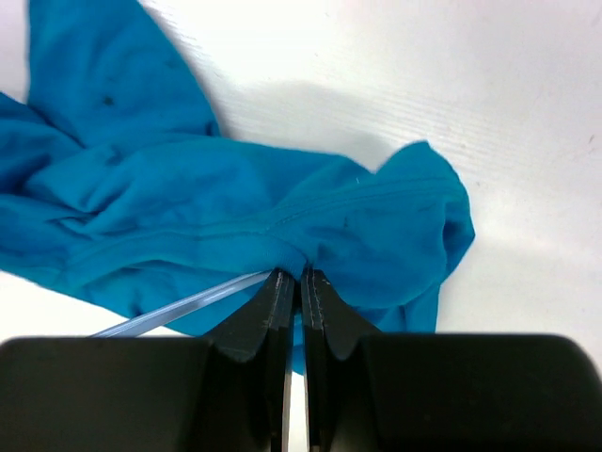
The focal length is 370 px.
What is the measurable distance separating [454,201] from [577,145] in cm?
13.5

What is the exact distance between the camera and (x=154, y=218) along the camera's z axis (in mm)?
215

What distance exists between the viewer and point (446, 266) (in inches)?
8.26

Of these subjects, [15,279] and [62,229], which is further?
[15,279]

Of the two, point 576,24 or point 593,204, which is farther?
point 593,204

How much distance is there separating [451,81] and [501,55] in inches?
1.45

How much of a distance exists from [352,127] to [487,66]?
10.0 cm

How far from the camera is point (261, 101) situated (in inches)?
10.28

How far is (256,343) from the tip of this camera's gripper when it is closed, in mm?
76

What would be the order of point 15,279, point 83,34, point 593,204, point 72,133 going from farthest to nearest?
1. point 15,279
2. point 593,204
3. point 72,133
4. point 83,34

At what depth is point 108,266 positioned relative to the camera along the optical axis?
22.5 cm

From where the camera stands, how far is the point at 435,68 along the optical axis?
0.827ft

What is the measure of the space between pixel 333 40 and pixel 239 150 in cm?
10.8

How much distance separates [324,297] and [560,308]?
0.924 feet

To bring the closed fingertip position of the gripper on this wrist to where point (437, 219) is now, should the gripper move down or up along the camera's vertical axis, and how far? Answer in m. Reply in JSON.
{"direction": "up", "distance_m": 0.023}

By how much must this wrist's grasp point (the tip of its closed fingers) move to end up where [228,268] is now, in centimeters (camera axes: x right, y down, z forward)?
(-4.1, 0.5, 6.7)

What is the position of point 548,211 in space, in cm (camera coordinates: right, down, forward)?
(18.9, -1.0, 27.6)

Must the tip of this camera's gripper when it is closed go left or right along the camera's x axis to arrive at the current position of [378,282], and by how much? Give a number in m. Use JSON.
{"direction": "right", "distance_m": 0.045}

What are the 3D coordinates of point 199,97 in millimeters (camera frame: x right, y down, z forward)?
(-62, -80, 233)

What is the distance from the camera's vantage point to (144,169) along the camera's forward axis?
20.6 centimetres

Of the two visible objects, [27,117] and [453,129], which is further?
[453,129]

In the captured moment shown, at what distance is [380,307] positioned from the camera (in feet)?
0.695

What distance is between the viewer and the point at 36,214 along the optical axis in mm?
219

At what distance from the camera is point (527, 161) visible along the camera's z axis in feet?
0.875

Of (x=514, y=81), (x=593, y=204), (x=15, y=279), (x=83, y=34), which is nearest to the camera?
(x=83, y=34)

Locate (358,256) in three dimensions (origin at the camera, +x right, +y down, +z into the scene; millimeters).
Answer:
(34, 18, 207)

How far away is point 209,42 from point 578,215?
298mm
